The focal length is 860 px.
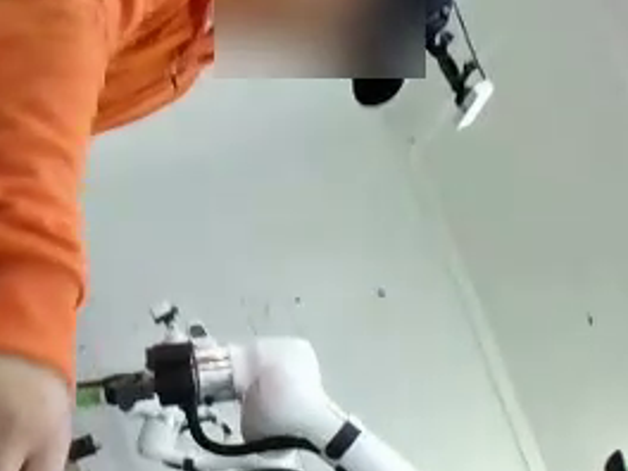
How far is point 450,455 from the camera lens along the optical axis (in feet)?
12.16

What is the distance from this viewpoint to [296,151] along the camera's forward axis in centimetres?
396.1

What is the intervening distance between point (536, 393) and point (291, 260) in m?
1.23

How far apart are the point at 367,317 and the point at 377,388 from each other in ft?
1.06

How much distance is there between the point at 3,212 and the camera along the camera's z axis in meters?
0.48

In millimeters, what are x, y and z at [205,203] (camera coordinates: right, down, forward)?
(-485, -146, 3843)

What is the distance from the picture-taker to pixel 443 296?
3.90 meters

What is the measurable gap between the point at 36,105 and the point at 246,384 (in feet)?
2.21

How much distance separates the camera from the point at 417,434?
146.34 inches

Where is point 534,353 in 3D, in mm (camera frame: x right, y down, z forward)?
(913, 484, 3466)

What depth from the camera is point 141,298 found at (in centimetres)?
370.7

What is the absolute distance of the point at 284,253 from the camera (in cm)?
385.0

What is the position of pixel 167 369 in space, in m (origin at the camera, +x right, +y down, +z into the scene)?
(-0.197, 0.179, 1.135)

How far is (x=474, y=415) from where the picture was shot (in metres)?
3.77

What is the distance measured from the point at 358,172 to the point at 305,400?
9.644 ft

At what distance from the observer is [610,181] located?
264.6 centimetres
